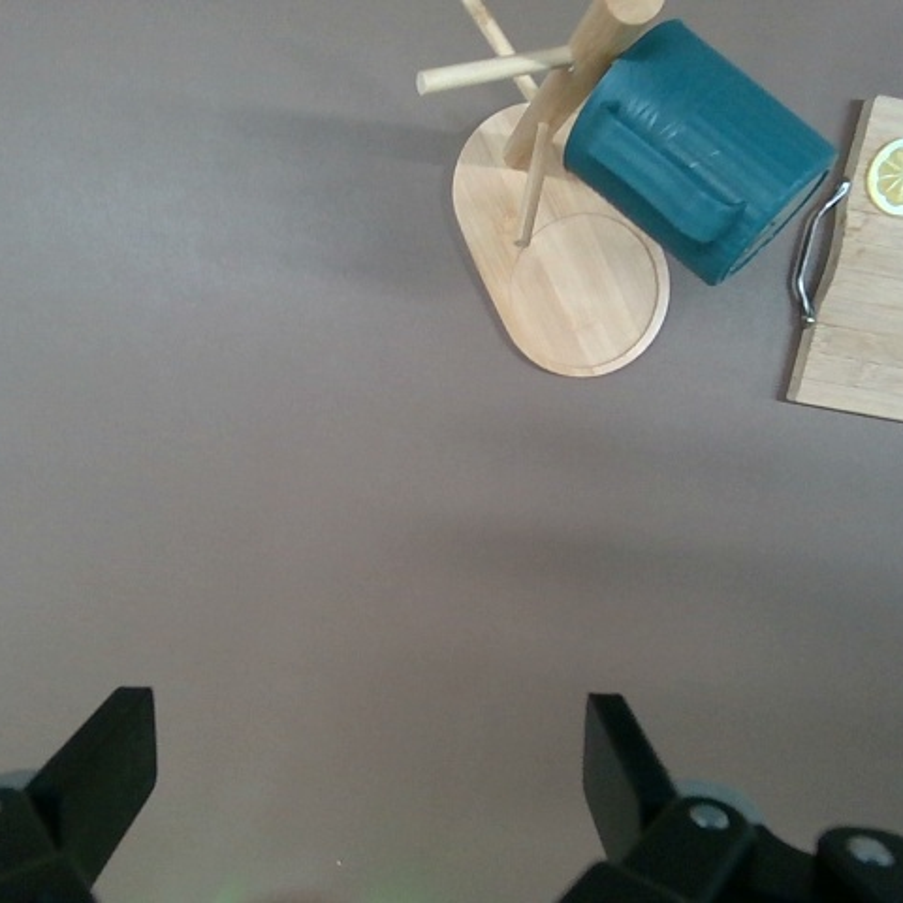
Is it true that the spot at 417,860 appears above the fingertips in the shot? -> no
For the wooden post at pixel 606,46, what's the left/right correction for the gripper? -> 9.1 cm right
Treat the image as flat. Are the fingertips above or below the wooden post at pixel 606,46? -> below
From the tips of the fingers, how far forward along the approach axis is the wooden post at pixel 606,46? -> around 16.5 cm
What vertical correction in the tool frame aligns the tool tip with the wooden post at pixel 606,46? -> 22.5 cm up
